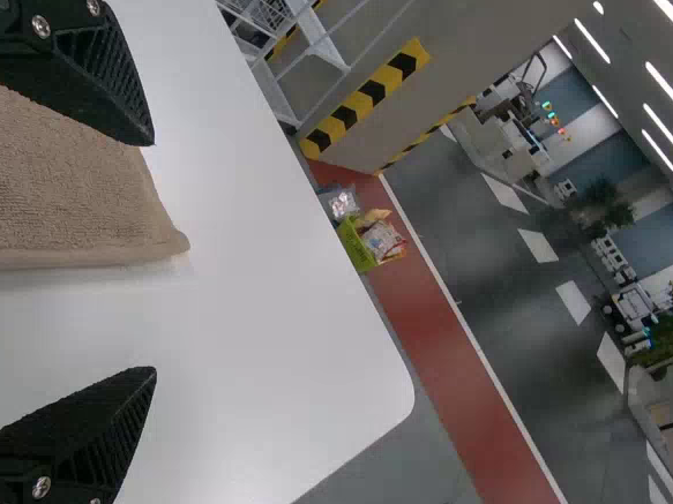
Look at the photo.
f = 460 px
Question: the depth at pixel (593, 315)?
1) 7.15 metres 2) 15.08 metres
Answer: 1

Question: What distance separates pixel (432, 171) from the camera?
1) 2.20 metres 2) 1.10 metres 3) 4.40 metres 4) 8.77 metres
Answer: 3

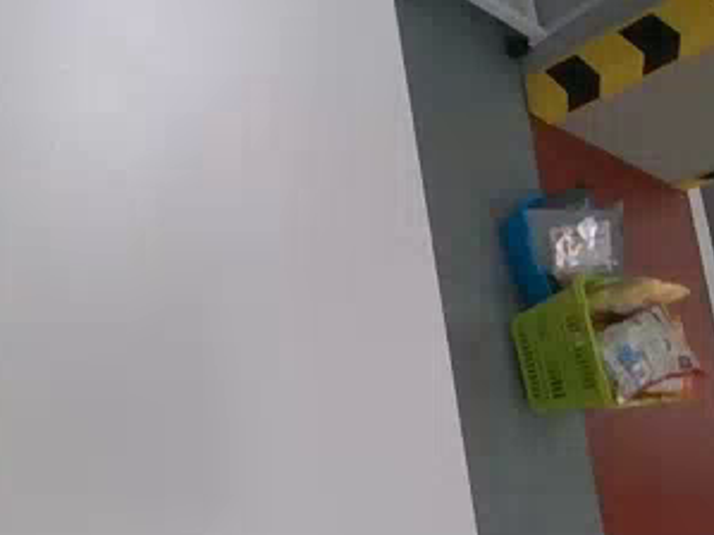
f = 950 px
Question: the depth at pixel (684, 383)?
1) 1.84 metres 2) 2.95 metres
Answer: 1

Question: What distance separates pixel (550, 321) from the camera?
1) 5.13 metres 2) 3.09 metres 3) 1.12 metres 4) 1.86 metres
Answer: 4

